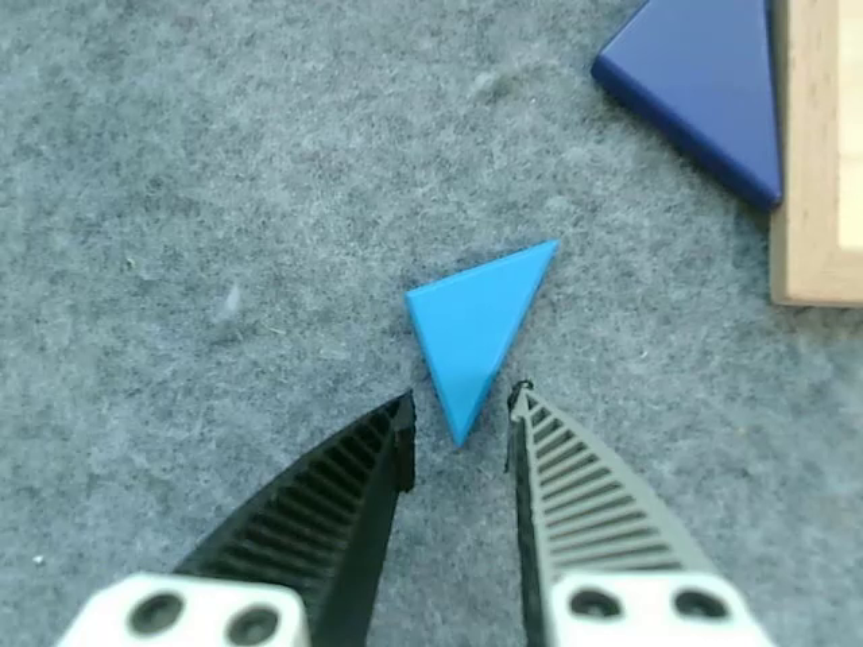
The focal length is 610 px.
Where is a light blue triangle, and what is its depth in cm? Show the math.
Pixel: (465, 316)
Opposite edges: (406, 295), (510, 344)
Apparent size = √((510 - 406)² + (344 - 295)²) = 115 px
Real size ≈ 2.4 cm
Depth = focal length · real size / apparent size = 610 · 2.4 / 115 = 12.7 cm
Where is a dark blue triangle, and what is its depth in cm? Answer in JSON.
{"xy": [688, 64], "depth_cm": 12.4}
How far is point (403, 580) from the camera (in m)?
0.134
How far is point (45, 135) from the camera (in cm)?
15.5
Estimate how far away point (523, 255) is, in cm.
12.7
